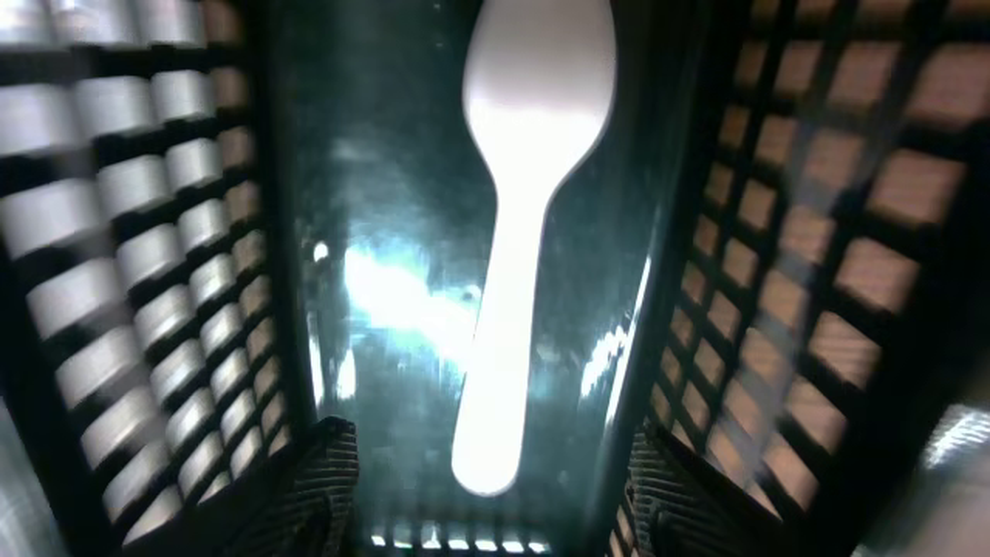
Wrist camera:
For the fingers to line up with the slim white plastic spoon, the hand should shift 11 mm to the right.
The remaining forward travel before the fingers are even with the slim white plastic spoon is 50 mm.
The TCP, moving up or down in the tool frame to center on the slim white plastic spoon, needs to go 70 mm up.
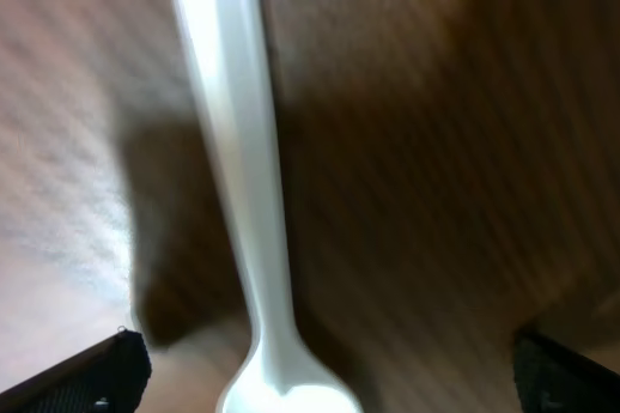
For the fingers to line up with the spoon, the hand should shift 9 mm to the left.
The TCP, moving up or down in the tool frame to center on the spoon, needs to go 9 mm down.
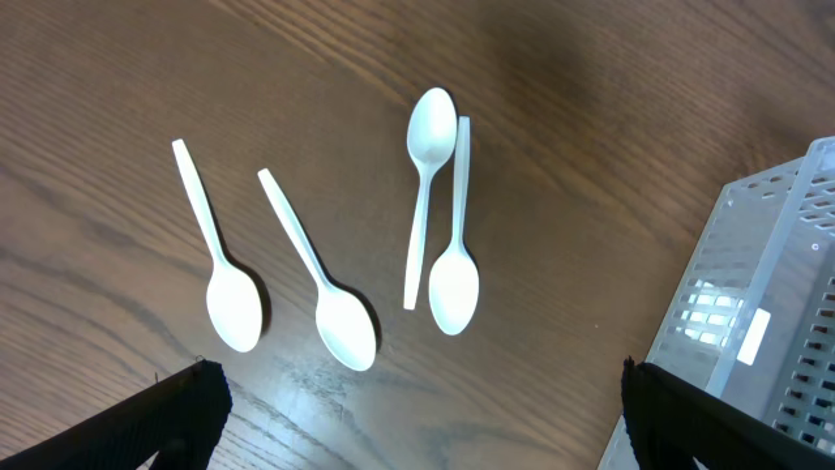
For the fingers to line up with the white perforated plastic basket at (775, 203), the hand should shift 237 mm to the right.
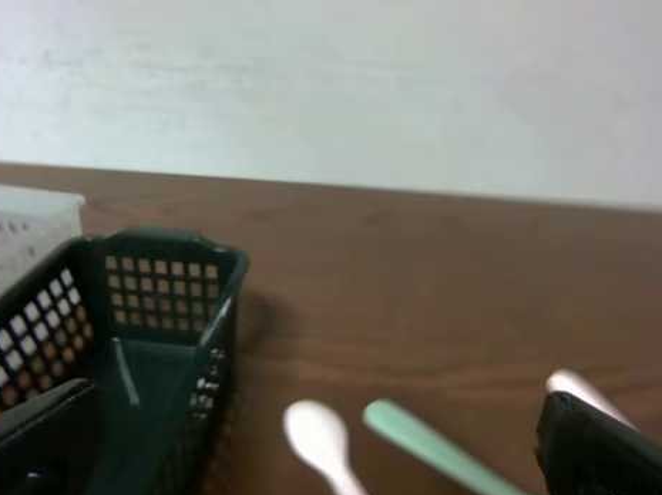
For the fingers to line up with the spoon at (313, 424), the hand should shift 3 mm to the left.
